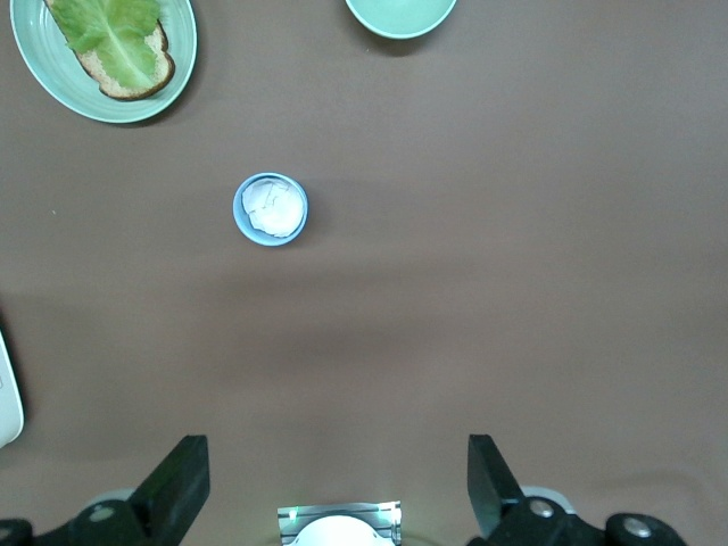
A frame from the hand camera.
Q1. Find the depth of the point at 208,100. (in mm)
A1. 539

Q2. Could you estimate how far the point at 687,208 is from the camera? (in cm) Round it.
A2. 61

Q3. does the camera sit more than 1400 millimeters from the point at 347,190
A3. no

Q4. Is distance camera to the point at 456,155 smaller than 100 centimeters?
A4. yes

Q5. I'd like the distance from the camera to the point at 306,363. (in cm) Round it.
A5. 63

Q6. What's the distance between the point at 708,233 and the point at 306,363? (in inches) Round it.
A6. 24

